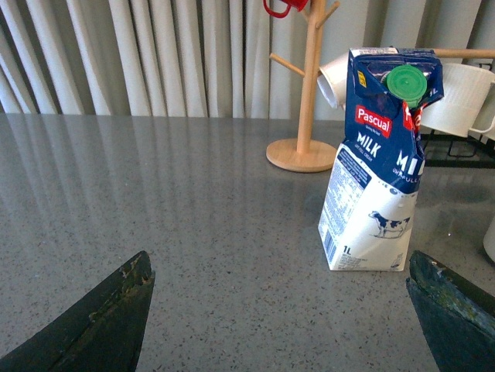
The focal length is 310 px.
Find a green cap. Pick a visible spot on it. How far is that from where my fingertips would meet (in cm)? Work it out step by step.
Where the fingertips would meet: at (274, 256), depth ≈ 10.2 cm
Green cap: at (406, 80), depth ≈ 22.9 cm
Forward = object depth - fingertip depth = 22.9 - 10.2 = 12.7 cm
Right of the fingertips ≈ 11.0 cm
Down from the fingertips ≈ -10.3 cm
Straight-line distance = √(forward² + right² + down²) = √(12.7² + 11.0² + (-10.3)²) = 19.7 cm
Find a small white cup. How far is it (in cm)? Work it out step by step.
Location: (452, 115)
Edge pixels: (454, 134), (472, 66)
Apparent size = √((472 - 454)² + (134 - 66)²) = 70 px
True size ≈ 9.9 cm
Distance = focal length · true size / apparent size = 310 · 9.9 / 70 = 43.8 cm
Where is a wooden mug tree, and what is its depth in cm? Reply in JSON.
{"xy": [302, 154], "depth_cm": 53.8}
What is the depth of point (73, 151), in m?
0.571
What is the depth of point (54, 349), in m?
0.061
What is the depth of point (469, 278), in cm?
30.1
